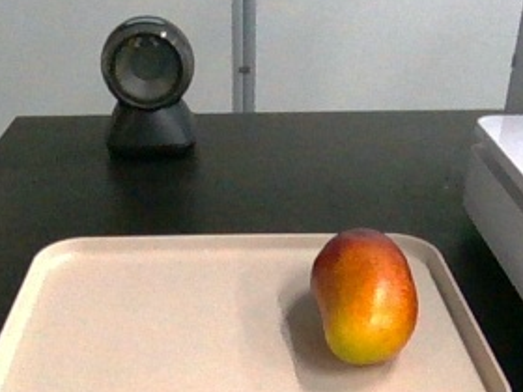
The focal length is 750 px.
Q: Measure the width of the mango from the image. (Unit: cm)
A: approx. 6.0 centimetres
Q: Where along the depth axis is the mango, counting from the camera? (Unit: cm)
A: approx. 43.6 centimetres
